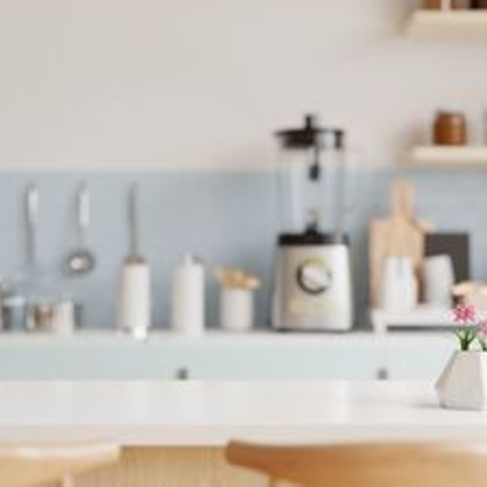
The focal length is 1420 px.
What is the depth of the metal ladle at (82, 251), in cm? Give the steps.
Edges: (87, 185), (70, 276)
True span ≈ 31.8 cm
Span in the image = √((87 − 70)² + (276 − 185)²) = 93 px
Distance from the camera = focal length × true span / span in the image = 1420 × 31.8 / 93 = 485.5 cm
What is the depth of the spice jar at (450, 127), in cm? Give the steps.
Edges: (450, 110), (450, 145)
True span ≈ 11.8 cm
Span in the image = 145 − 110 = 35 px
Distance from the camera = focal length × true span / span in the image = 1420 × 11.8 / 35 = 478.7 cm
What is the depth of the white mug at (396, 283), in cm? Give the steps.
Edges: (399, 256), (399, 311)
True span ≈ 18.0 cm
Span in the image = 311 − 256 = 55 px
Distance from the camera = focal length × true span / span in the image = 1420 × 18.0 / 55 = 464.7 cm
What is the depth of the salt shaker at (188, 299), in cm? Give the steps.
Edges: (188, 253), (187, 335)
True span ≈ 26.5 cm
Span in the image = √((188 − 187)² + (335 − 253)²) = 82 px
Distance from the camera = focal length × true span / span in the image = 1420 × 26.5 / 82 = 458.9 cm
